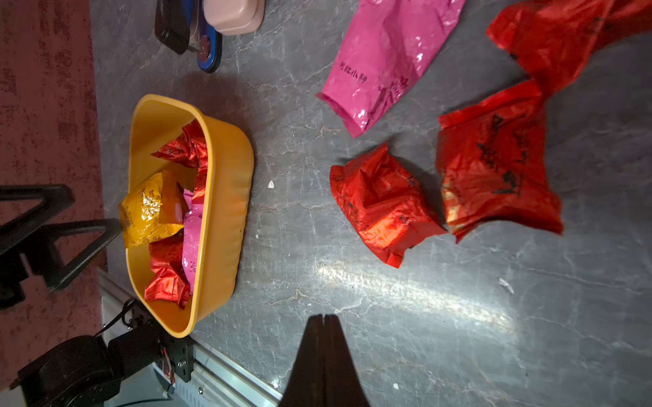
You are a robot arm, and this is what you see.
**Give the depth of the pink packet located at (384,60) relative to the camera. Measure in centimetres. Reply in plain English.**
From the viewpoint of this photo, the pink packet located at (384,60) is 15.5 cm away.

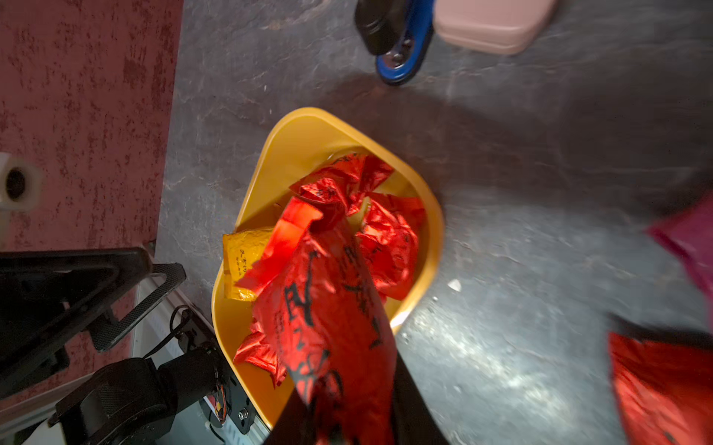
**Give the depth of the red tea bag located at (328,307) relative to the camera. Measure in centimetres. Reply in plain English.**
From the viewpoint of this photo, the red tea bag located at (328,307) is 6.5 cm away.

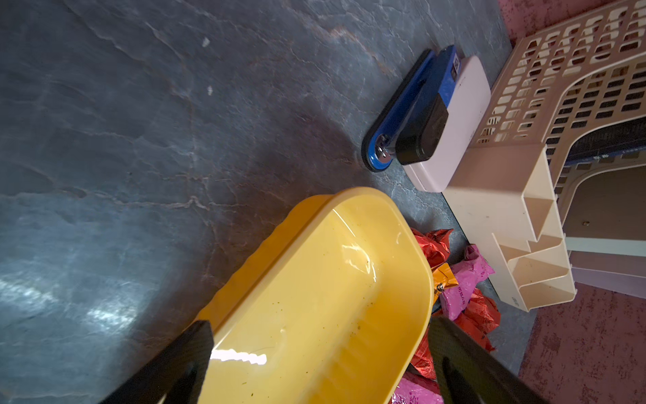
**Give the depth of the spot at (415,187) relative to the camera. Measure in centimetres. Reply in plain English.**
From the viewpoint of this photo, the spot at (415,187) is 28.8 cm away.

